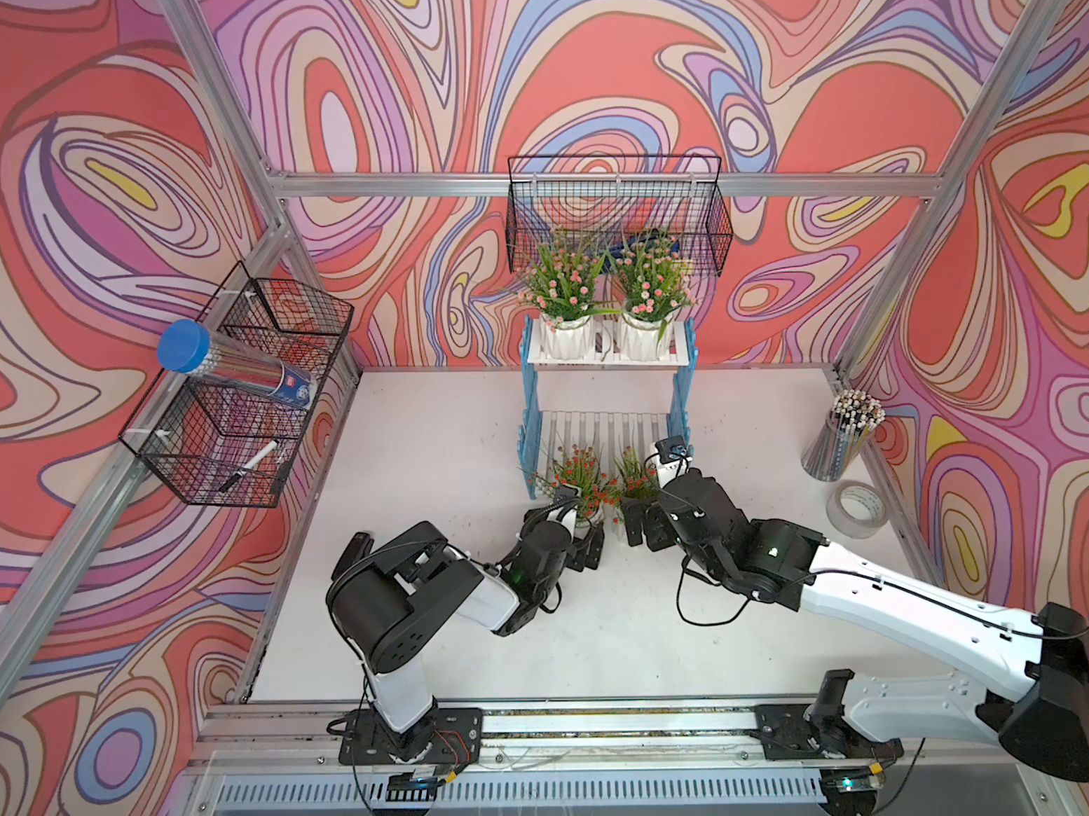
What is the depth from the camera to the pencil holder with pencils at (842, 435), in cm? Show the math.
Edge pixels: (816, 474), (869, 396)
Real size ≈ 18.6 cm
Size in pixels = √((869 − 816)² + (474 − 396)²) = 94 px
Focal length ≈ 510 px
Distance = focal length × real size / size in pixels = 510 × 18.6 / 94 = 100.9 cm
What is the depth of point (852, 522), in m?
0.927
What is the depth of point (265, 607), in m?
0.915
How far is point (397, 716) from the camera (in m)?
0.602
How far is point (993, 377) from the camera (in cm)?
81.7
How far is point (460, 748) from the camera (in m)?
0.730
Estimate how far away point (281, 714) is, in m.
0.774
